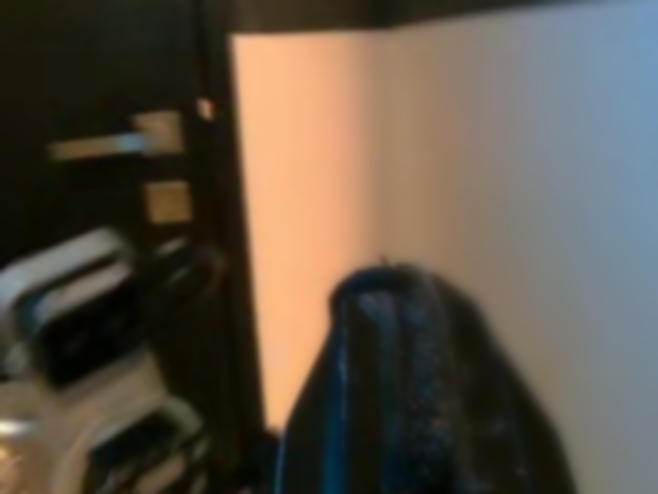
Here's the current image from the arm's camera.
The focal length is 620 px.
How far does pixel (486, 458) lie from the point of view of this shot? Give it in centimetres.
7.1 cm.
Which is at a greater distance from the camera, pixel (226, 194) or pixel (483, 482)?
Pixel (226, 194).
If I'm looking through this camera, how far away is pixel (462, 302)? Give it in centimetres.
9.0 cm.
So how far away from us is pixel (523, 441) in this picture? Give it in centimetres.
7.4 cm.
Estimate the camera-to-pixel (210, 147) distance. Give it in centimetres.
75.7 cm.
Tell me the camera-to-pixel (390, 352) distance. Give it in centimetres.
8.2 cm.
